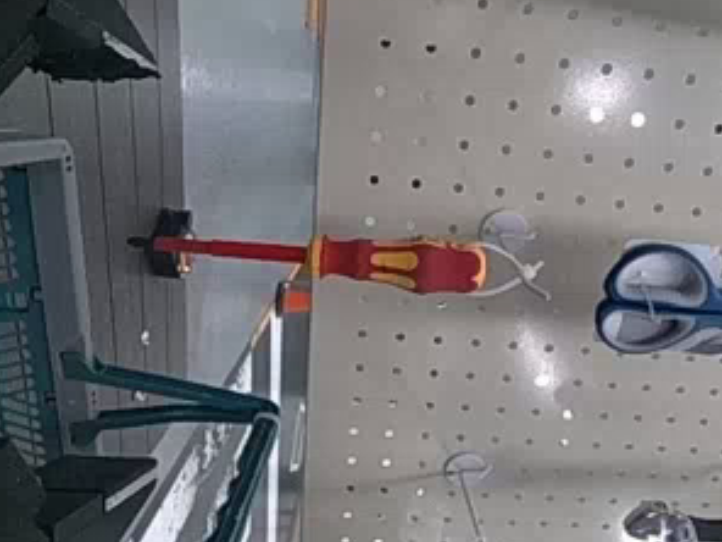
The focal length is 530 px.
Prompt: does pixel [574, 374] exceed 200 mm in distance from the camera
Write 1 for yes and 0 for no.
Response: 1

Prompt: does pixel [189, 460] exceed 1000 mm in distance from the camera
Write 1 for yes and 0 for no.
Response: 1

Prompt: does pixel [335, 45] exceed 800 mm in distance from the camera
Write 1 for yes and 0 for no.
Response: 0

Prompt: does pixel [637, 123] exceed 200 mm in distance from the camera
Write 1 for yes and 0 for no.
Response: 1

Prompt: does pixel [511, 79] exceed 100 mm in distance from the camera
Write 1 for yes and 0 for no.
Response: 1

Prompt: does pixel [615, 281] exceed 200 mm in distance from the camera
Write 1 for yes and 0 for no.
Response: 1

